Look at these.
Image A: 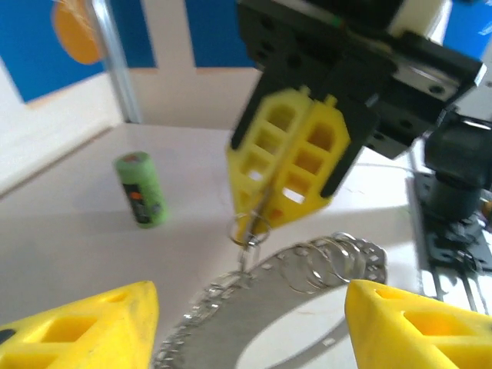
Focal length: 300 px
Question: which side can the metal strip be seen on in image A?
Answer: Left.

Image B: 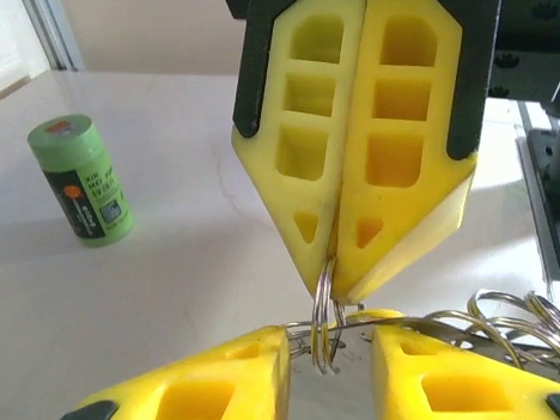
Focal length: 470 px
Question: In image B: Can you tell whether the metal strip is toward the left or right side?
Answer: Left.

